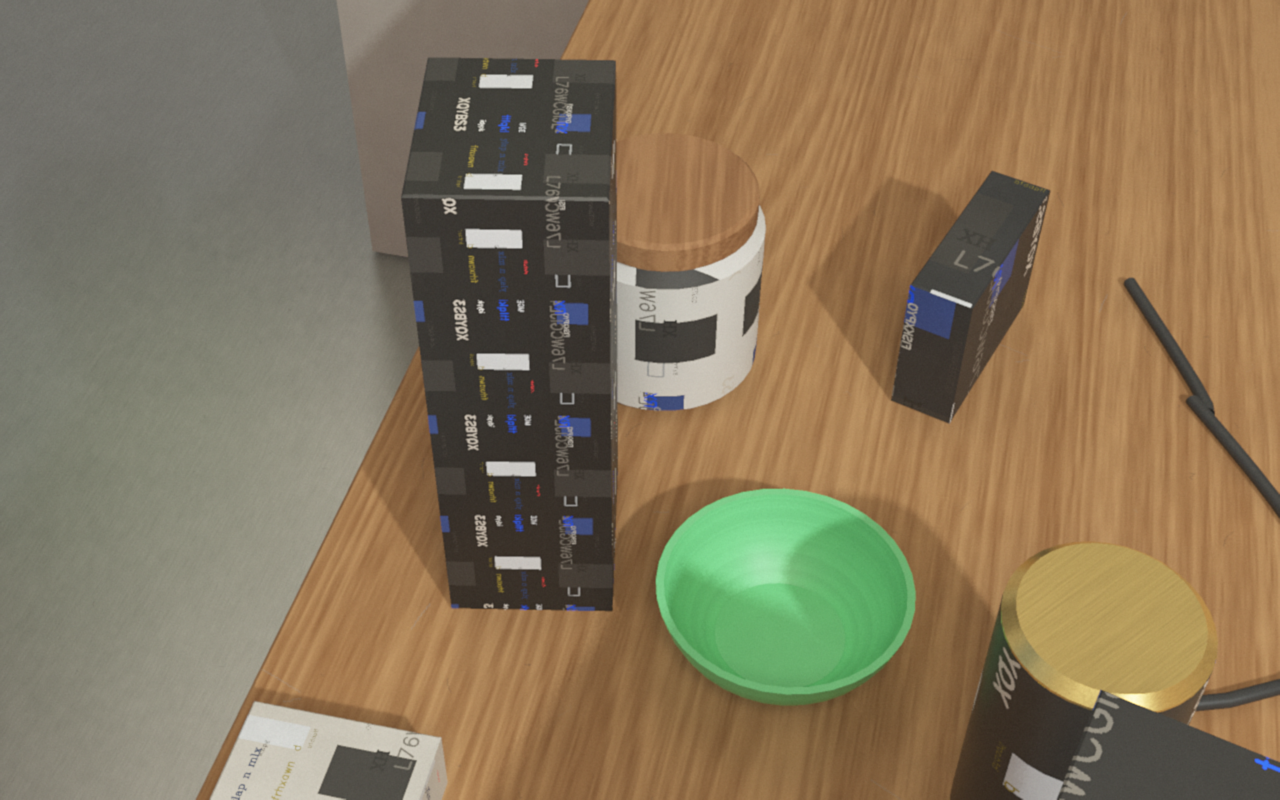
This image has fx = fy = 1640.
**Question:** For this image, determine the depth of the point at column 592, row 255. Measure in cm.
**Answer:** roughly 52.5 cm

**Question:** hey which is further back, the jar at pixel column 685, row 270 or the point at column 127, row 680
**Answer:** the point at column 127, row 680

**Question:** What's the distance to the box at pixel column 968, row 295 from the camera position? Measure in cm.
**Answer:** roughly 68.6 cm

